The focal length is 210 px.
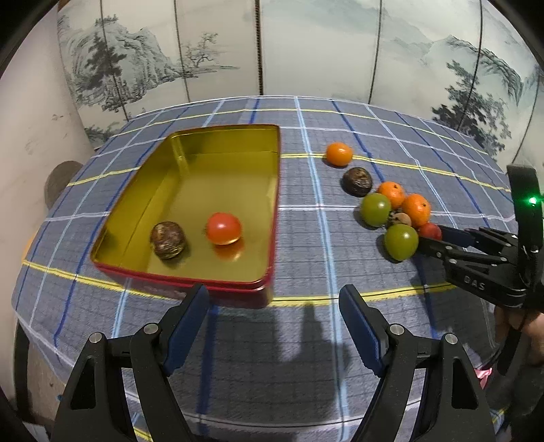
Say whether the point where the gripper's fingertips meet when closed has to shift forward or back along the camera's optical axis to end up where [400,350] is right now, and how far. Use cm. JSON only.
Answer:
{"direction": "back", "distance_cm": 7.4}

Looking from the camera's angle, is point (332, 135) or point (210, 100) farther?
point (210, 100)

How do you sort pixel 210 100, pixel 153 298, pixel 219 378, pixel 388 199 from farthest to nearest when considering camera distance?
pixel 210 100 > pixel 388 199 > pixel 153 298 > pixel 219 378

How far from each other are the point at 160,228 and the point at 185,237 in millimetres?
34

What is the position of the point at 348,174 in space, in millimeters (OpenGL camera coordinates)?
(95, 69, -244)

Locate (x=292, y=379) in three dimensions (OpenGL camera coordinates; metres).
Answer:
(0.015, -0.113, -0.128)

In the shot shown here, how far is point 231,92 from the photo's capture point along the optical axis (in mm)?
833

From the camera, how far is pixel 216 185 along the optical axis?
262mm

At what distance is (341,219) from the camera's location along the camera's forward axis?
0.225 m

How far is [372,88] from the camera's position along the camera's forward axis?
69.6cm

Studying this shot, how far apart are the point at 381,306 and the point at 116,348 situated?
19.5 cm

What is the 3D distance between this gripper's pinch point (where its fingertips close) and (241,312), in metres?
0.055

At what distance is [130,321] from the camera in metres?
0.153

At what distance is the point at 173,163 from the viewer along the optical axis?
297mm

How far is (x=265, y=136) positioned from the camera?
285 millimetres

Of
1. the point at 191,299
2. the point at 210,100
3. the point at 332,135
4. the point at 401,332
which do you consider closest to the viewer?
the point at 401,332

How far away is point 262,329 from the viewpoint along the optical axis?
0.156 m

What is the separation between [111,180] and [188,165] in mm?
170

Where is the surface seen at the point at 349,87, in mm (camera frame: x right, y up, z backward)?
(339, 628, -715)

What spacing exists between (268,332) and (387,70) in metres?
1.025

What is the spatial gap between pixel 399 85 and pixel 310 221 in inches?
36.06

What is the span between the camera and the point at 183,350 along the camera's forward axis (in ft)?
0.232

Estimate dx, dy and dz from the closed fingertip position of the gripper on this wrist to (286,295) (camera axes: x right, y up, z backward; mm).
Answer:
(12, -21, -44)

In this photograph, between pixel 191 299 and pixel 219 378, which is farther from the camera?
pixel 219 378

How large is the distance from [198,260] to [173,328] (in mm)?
129

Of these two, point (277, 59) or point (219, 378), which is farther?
point (277, 59)

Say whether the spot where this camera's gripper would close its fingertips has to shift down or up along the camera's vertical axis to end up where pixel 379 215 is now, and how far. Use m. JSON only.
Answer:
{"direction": "up", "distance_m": 0.050}
